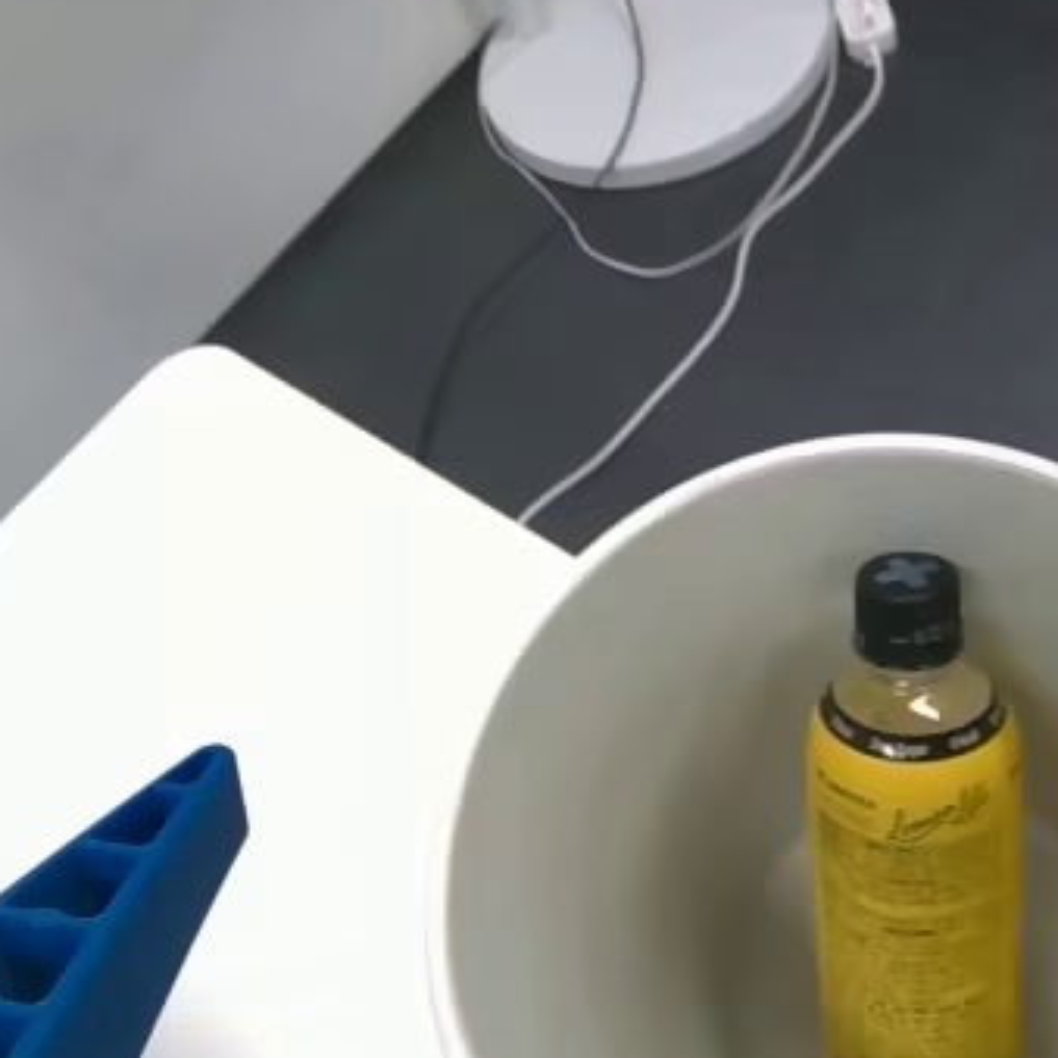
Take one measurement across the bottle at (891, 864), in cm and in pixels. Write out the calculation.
Real size ≈ 5.9 cm
Edges: (816, 864), (1018, 864)
Apparent size = 1018 - 816 = 202 px
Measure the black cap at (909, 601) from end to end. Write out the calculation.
Real size ≈ 3.4 cm
Edges: (909, 550), (909, 669)
Apparent size = 669 - 550 = 119 px
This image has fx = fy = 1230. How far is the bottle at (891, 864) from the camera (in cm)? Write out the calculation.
Distance = focal length * real size / apparent size = 1230 * 5.9 / 202 = 35.9 cm
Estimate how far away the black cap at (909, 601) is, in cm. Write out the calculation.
Distance = focal length * real size / apparent size = 1230 * 3.4 / 119 = 35.1 cm
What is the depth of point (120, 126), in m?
1.558
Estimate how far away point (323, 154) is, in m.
1.836
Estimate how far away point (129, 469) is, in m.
0.693
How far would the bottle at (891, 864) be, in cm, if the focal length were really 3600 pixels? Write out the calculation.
Distance = focal length * real size / apparent size = 3600 * 5.9 / 202 = 105.1 cm
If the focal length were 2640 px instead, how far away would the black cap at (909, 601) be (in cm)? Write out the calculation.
Distance = focal length * real size / apparent size = 2640 * 3.4 / 119 = 75.4 cm
